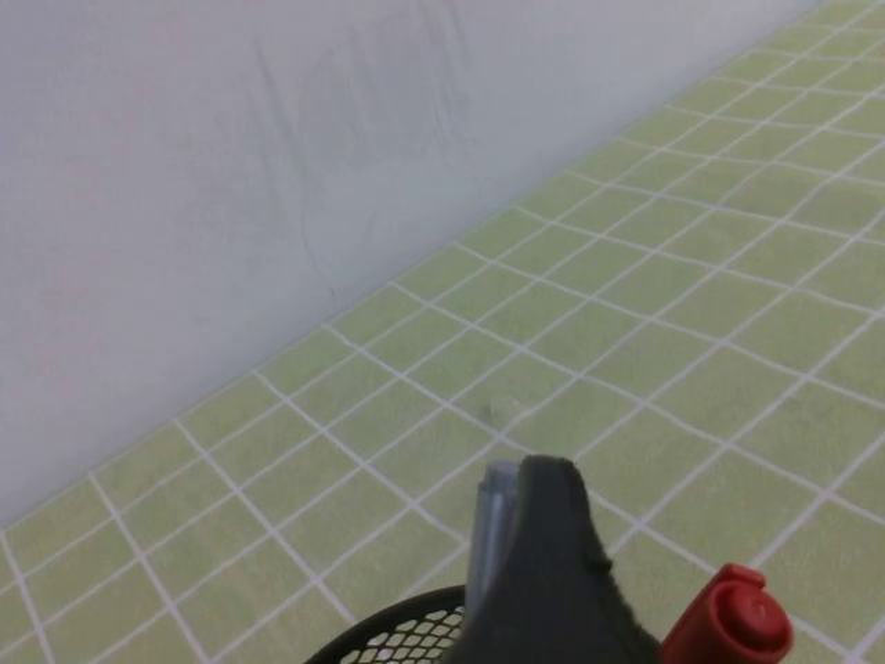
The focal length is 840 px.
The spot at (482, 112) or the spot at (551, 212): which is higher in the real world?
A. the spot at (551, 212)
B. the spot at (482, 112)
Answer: B.
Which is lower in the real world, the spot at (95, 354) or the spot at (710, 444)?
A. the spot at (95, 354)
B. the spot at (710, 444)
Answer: B.
